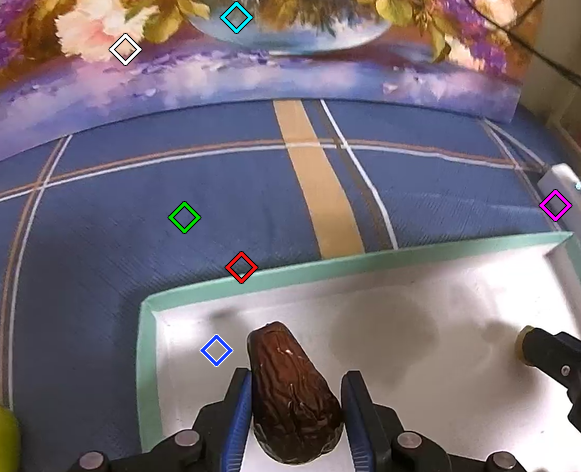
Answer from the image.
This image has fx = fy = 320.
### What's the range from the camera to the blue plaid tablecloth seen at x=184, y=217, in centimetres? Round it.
The depth is 19 centimeters.

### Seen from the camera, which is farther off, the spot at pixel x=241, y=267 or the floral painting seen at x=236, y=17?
The floral painting seen at x=236, y=17, it's more distant.

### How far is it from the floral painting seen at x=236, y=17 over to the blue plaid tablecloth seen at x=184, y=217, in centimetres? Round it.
That's roughly 17 centimeters.

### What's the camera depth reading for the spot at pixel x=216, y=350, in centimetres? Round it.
It's roughly 14 centimeters from the lens.

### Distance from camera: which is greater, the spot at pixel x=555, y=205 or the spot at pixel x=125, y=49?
The spot at pixel x=555, y=205 is the more distant one.

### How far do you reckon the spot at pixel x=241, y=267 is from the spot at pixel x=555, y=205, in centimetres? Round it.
Somewhere around 31 centimeters.

